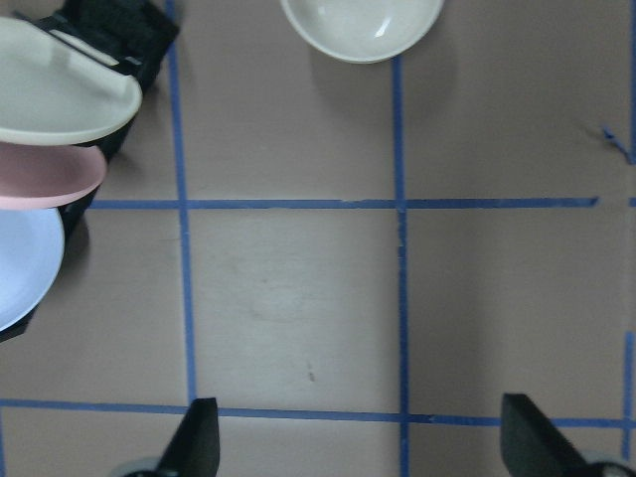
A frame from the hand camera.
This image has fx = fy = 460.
1. How far does the surface at 396,367 lie from the point of view of this shot? Roughly is fine. Don't use digits.
Twenty inches.
2. Estimate, in the real 3D scene, the distance from the surface at 278,244 to the surface at 578,145. Roughly is fine. Don't use digits.
Thirteen inches.
3. Estimate the camera's range to the surface at 578,145. Roughly is fine. Don't use digits.
Nineteen inches.
4. Would you say the surface at 230,390 lies more than 50 inches from where the camera is?
No.
5. For the log: distance between the surface at 230,390 and the surface at 570,159? Roughly is fine. Don't use digits.
Eighteen inches.
6. What's the camera's distance to the surface at 207,34? Roughly is fine. Don't use digits.
Nineteen inches.
